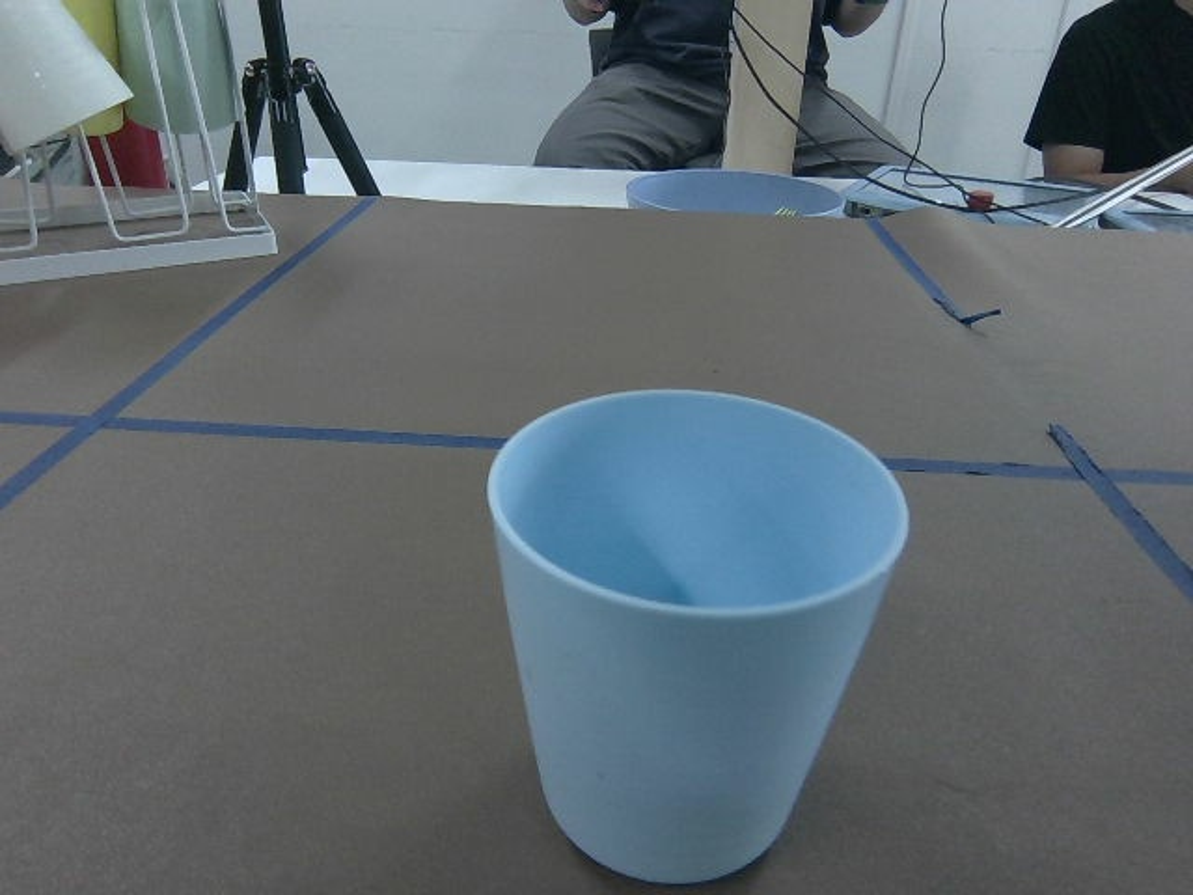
1. how long the light blue cup at (701, 545) is?
(A) 222 mm
(B) 104 mm
(C) 152 mm
B
2. Check whether the width of the light blue cup at (701, 545) is under 30 mm.
(A) Yes
(B) No
B
3. Work out how far the light blue cup at (701, 545) is from the camera's viewpoint.
(A) 116 mm
(B) 374 mm
(C) 670 mm
(D) 209 mm
D
